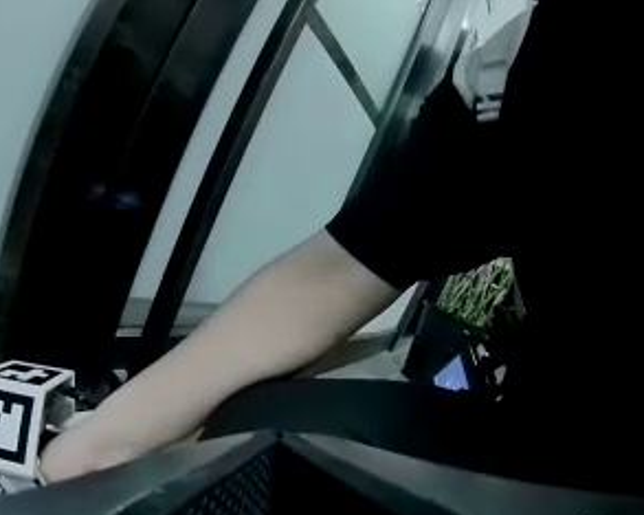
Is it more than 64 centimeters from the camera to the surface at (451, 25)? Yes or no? Yes
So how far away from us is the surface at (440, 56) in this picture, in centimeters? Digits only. 110.3
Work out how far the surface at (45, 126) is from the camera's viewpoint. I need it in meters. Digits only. 0.270
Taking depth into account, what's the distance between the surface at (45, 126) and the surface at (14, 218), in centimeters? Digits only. 11.0
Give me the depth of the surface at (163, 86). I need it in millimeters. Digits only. 427
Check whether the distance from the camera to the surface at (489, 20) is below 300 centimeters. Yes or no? Yes
